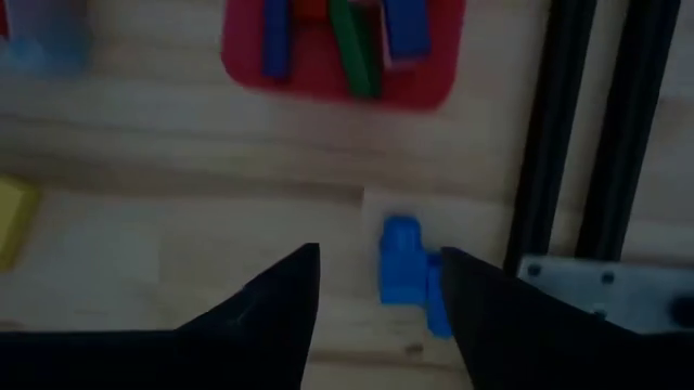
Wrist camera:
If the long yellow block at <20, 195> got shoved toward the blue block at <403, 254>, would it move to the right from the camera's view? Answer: yes
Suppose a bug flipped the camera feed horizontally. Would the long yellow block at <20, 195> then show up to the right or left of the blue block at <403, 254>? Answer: right
